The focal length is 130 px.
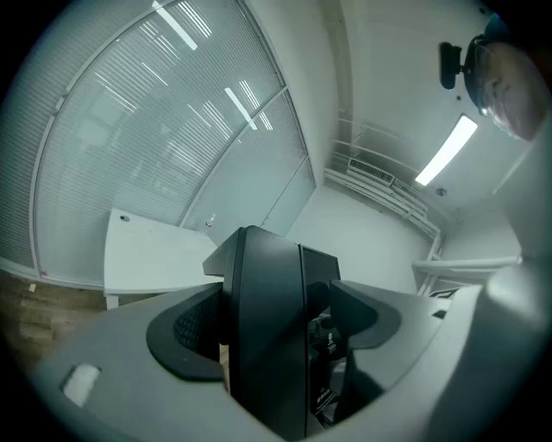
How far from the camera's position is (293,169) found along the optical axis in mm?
1876

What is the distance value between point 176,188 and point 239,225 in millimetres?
866

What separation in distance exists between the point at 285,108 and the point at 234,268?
1.664 meters

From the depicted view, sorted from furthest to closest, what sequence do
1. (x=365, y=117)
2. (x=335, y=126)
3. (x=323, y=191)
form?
(x=323, y=191), (x=335, y=126), (x=365, y=117)

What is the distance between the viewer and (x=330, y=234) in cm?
265.6

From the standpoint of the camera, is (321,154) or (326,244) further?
(326,244)

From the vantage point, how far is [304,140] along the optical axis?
1.667m

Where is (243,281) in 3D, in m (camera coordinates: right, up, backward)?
(-0.022, -0.040, -0.078)

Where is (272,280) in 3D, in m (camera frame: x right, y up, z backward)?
(-0.004, -0.044, -0.091)

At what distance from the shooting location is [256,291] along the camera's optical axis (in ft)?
0.264

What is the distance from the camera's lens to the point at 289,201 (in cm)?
227.0

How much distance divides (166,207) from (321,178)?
288.3 centimetres

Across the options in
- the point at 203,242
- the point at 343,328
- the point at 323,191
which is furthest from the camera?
the point at 323,191

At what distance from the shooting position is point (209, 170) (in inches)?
37.65

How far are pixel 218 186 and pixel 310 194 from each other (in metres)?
2.189

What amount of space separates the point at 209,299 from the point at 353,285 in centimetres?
10.8

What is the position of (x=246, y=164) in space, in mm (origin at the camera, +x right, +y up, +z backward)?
(-306, 551, -1210)

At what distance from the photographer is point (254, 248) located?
9.3cm

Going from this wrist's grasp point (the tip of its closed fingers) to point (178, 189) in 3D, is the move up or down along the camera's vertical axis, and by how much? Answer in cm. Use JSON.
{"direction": "up", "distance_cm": 28.5}

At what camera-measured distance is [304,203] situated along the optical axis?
113.26 inches

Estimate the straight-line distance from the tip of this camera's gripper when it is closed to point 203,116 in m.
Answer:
1.087

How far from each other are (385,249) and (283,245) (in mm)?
3237

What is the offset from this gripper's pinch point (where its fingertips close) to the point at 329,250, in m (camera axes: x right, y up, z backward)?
(1.084, -0.584, -2.445)

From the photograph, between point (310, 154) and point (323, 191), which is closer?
point (310, 154)

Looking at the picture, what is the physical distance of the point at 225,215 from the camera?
1330 mm

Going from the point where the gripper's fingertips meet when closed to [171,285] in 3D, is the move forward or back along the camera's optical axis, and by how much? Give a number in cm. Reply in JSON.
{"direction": "forward", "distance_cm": 33.6}

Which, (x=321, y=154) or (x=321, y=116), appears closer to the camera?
(x=321, y=116)
